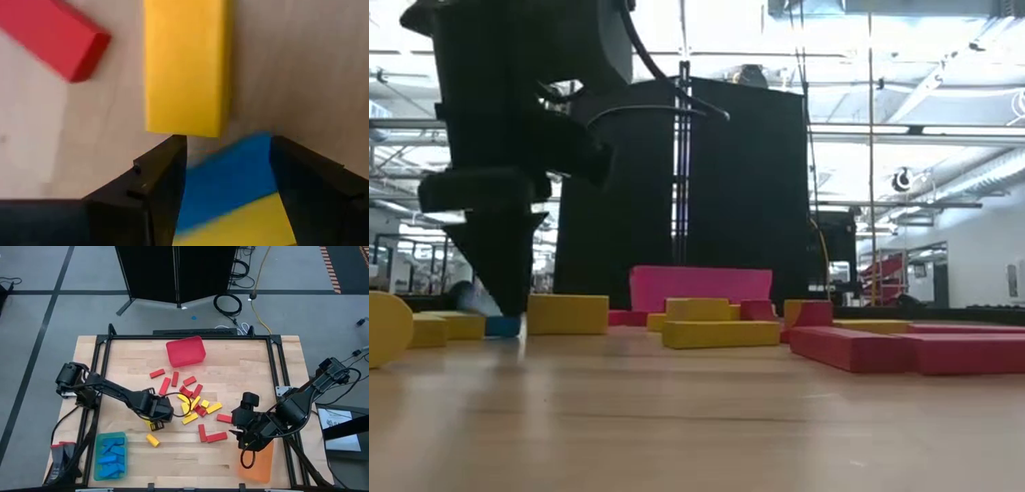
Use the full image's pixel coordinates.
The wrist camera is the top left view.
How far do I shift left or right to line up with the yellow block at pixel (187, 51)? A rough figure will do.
left: 17 millimetres

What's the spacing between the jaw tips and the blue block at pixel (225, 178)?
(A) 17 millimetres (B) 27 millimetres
A

